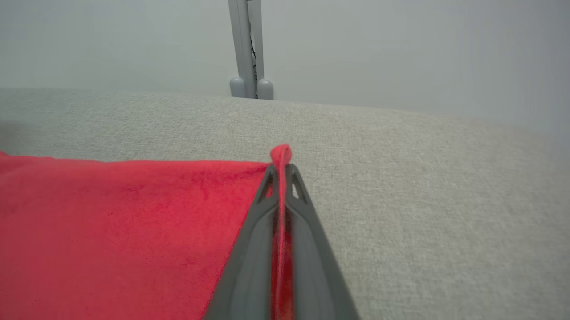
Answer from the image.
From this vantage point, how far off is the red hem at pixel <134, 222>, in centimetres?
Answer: 13.2cm
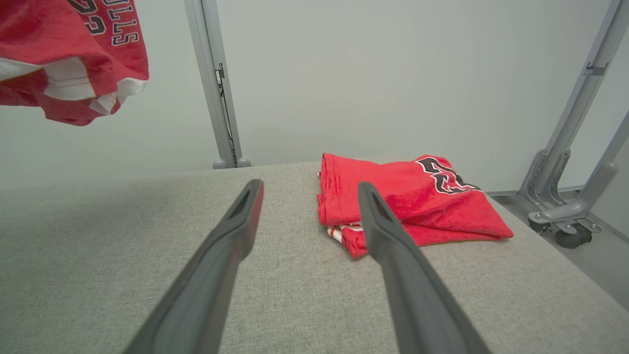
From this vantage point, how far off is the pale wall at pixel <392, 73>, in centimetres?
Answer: 62.8cm
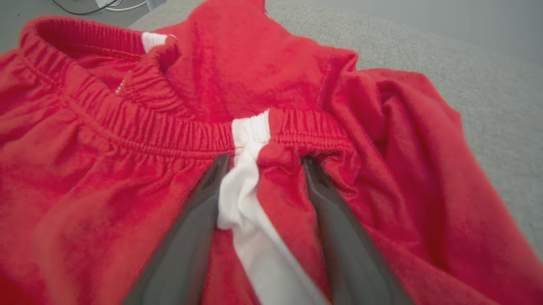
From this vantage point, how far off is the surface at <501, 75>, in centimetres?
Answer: 14.0cm
